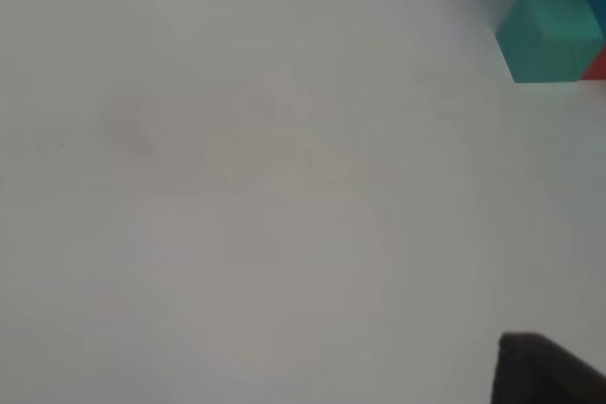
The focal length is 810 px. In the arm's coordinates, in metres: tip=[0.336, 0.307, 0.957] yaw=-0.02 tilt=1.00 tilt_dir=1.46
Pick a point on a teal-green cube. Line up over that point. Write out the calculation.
Teal-green cube: pixel (551, 40)
Where the gripper would land: below the image
Gap right in the image ≈ 0.215 m
Gap up in the image ≈ 0.262 m
Image right, in the arm's axes = (cos(yaw), sin(yaw)) = (cos(-0.02), sin(-0.02)) = (1.000, -0.020)
Image up, in the arm's axes = (-sin(yaw), cos(yaw)) = (0.020, 1.000)
Move = gap right × image right + gap up × image up = 0.215 × (1.000, -0.020) + 0.262 × (0.020, 1.000) = (0.220, 0.258) m
Goal = tip + move = (0.336, 0.307) + (0.220, 0.258) = (0.556, 0.565) m
Distance to move = √(0.220² + 0.258²) = 0.339 m
Lined up already (within 0.02 m)? 0.339 ≥ 0.02, so no
